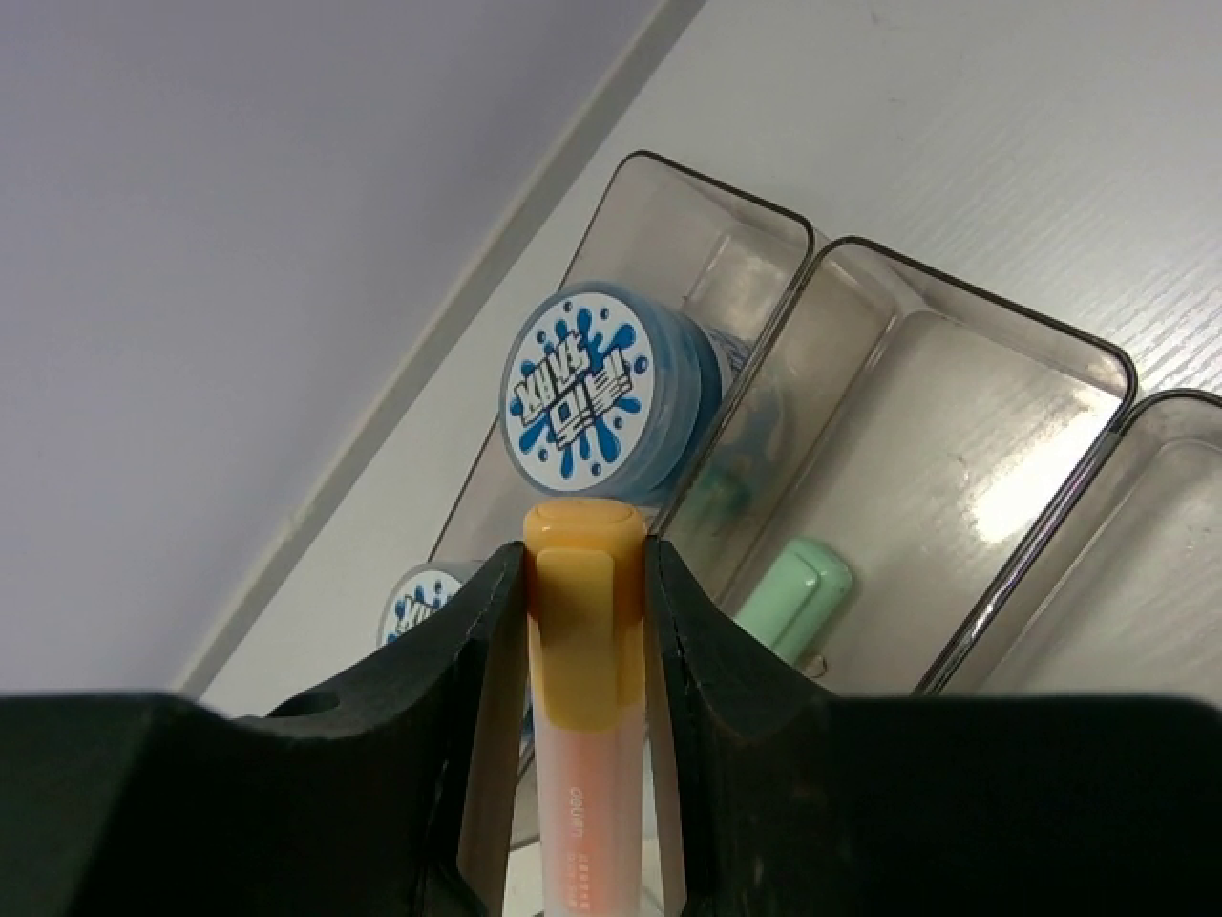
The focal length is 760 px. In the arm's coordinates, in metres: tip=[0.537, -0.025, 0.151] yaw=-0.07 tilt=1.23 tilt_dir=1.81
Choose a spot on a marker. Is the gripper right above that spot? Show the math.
Marker: at (583, 543)
Spot straight below the gripper: (830, 589)
Error right in the picture ≈ 0.012 m, after correcting for the viewing angle (in raw pixels, the point is left of the landing spot)
Error up in the picture ≈ 0.001 m
Picture right, in the arm's axes = (cos(yaw), sin(yaw)) = (cos(-0.07), sin(-0.07)) = (0.998, -0.070)
Picture up, in the arm's axes = (-sin(yaw), cos(yaw)) = (0.070, 0.998)
Move = error right · picture right + error up · picture up = 0.012 · (0.998, -0.070) + 0.001 · (0.070, 0.998) = (0.012, 0.000) m
Goal = tip + move = (0.537, -0.025) + (0.012, 0.000) = (0.549, -0.025) m
Distance to move = √(0.012² + 0.000²) = 0.012 m
Lined up (within 0.02 m)? 0.012 < 0.02, so yes
